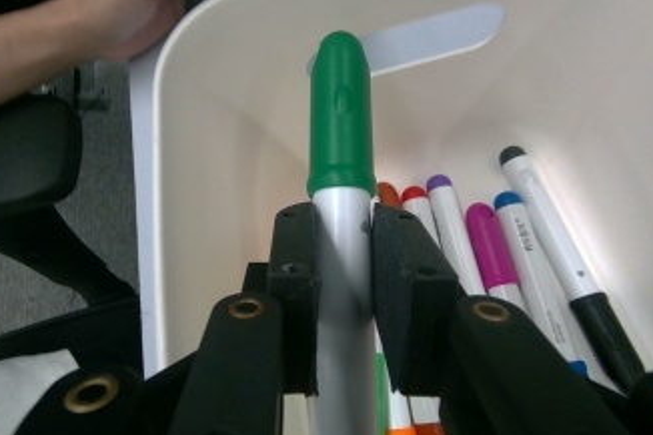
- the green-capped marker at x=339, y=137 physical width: 0.016 m
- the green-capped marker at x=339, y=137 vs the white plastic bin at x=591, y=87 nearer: the green-capped marker
